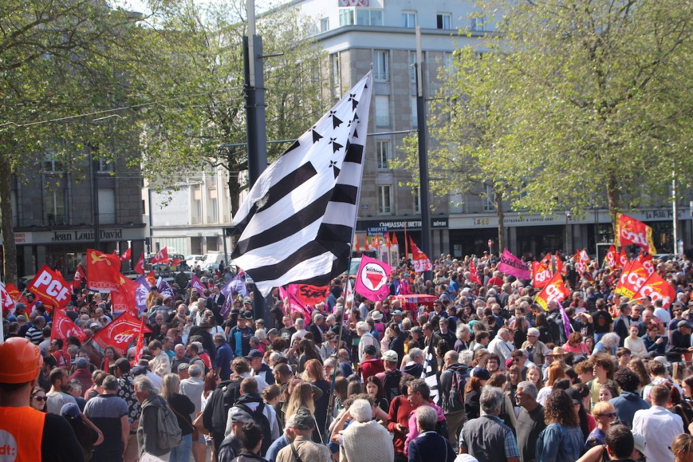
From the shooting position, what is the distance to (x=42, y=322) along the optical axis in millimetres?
14102

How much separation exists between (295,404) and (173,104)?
14.7 metres

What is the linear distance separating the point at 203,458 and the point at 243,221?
2.96 metres

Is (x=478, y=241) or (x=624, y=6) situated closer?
(x=624, y=6)

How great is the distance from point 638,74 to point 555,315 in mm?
12100

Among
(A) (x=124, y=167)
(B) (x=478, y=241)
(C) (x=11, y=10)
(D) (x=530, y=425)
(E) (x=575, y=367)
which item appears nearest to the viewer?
(D) (x=530, y=425)

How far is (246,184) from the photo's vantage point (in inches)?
1802

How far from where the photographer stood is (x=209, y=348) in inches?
498

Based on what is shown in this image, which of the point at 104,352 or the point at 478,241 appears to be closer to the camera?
the point at 104,352

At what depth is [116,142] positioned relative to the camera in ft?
66.4

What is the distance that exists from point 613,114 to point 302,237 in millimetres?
17778

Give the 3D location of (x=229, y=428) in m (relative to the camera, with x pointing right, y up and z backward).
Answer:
(-1.06, -1.78, -6.97)

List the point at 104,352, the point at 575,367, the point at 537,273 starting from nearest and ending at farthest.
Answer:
the point at 575,367 < the point at 104,352 < the point at 537,273

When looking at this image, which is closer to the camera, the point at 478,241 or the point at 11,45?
the point at 11,45

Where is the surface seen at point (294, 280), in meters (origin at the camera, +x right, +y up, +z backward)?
(-0.45, -0.43, -6.76)

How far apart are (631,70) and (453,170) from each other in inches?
758

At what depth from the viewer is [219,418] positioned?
779 centimetres

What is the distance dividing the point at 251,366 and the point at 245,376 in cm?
128

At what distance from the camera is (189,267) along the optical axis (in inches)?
1558

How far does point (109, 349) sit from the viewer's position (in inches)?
419

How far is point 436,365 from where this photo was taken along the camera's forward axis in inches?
387

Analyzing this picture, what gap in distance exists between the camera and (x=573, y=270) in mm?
23328

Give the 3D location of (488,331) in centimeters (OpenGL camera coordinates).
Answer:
(198, -140, -1082)
